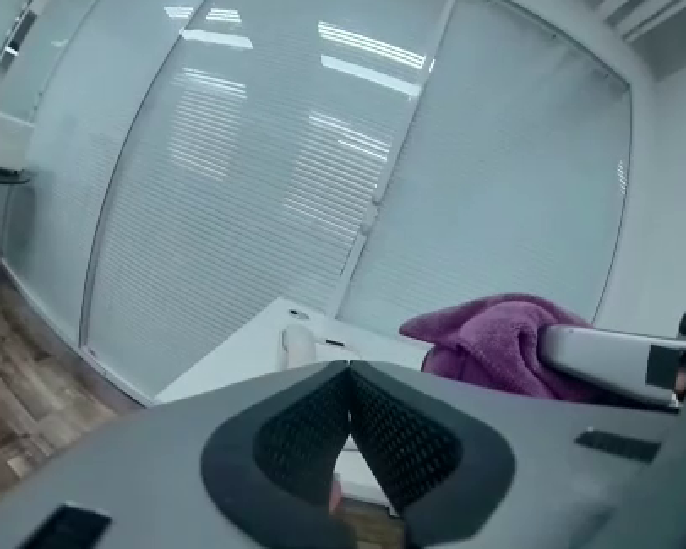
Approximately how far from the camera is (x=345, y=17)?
2.382 feet

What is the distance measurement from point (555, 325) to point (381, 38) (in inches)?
44.33

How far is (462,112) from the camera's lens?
0.773m

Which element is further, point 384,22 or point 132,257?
point 132,257

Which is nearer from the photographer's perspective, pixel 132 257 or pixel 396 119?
pixel 396 119

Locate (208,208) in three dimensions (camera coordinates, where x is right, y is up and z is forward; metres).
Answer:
(-0.494, 0.230, 0.856)

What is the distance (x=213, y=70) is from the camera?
2.540 ft

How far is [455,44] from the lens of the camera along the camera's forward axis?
728 mm

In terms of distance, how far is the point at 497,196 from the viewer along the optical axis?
814 mm

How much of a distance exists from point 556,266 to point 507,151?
0.495m

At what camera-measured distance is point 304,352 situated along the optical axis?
0.409 m

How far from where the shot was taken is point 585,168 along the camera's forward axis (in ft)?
2.543

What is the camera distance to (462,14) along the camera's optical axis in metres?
0.700

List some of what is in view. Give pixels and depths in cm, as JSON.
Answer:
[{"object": "cloth", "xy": [500, 345], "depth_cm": 12.0}]

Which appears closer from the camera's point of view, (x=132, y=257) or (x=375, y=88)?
(x=375, y=88)

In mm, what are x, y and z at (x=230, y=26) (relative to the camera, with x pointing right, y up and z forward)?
(-500, 1042, 740)

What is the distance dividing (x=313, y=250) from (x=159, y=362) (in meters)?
0.832

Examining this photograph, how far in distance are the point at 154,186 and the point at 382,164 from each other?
2.938 ft
